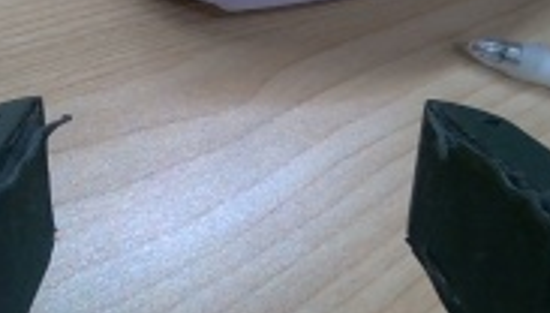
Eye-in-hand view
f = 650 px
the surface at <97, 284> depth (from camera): 126 millimetres.
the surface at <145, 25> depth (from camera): 167 millimetres.
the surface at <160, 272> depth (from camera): 133 millimetres.
